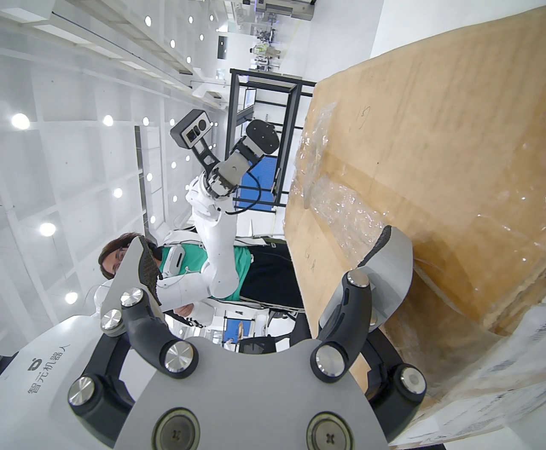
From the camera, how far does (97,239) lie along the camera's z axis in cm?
382.3

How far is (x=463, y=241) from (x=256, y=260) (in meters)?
1.272

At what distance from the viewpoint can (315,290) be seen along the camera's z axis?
0.213 meters

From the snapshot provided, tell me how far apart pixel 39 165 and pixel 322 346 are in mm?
4221

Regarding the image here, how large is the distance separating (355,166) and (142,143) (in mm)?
5350

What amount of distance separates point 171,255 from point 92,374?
1035mm

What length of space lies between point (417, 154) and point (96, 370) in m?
0.166

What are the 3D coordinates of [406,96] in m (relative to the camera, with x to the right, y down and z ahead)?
(0.086, -0.074, 0.112)

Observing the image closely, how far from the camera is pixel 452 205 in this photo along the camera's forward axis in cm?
8.4

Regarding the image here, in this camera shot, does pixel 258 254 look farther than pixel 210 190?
Yes

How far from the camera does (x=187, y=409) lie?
4.8cm

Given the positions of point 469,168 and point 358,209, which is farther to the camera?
point 358,209

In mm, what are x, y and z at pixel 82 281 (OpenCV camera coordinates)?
(-3234, 1084, 3646)

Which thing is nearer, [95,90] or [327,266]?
[327,266]

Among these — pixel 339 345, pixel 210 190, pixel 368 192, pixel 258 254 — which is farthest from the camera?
pixel 258 254

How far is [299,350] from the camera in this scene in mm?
63

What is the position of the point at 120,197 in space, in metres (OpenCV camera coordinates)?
(-2.892, -0.488, 4.186)

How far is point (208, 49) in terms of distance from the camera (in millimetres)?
5142

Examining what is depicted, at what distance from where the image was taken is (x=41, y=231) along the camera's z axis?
2.899 metres

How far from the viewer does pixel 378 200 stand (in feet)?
0.439

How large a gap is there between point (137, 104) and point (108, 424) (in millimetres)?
5456

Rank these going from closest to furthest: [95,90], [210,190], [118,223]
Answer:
1. [210,190]
2. [95,90]
3. [118,223]

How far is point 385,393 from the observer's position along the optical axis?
6.4cm
